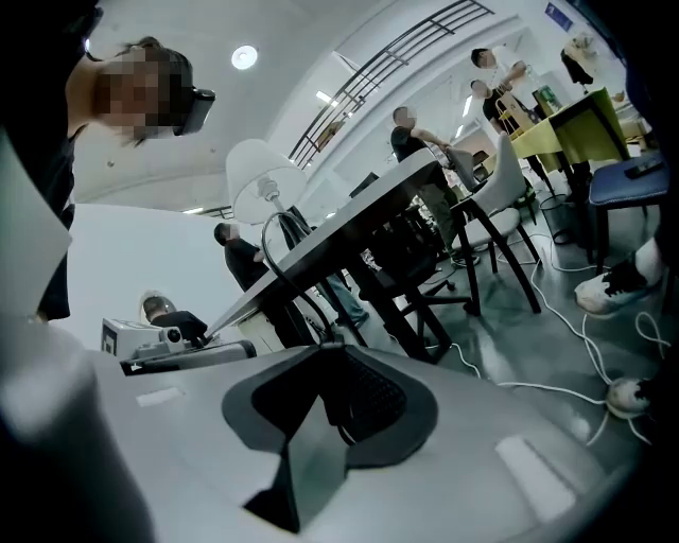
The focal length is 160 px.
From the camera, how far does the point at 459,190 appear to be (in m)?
2.188

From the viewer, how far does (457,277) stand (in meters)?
1.230

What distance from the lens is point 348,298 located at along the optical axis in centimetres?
163.8

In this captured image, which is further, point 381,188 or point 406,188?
point 406,188

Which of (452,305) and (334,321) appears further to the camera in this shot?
(334,321)

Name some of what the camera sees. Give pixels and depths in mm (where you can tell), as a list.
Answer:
- table (360,200): 144 mm
- thin black cord (305,297)

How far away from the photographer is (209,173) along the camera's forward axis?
4007mm

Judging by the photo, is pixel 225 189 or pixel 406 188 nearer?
pixel 406 188

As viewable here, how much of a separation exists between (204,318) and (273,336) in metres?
0.956

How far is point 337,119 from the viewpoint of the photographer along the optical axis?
2750 millimetres

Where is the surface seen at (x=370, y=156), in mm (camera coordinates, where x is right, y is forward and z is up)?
(828, 3349, 2708)

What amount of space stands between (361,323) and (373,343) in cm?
40.9

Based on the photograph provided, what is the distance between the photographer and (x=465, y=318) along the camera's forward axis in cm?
79.6

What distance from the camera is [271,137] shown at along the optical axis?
12.578 ft

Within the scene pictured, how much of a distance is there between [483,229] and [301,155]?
14.188 ft

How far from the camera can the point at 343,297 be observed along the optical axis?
1613 mm

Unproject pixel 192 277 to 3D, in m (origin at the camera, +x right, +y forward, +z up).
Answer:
(-1.764, 1.586, -0.100)

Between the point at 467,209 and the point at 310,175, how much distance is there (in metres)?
3.537
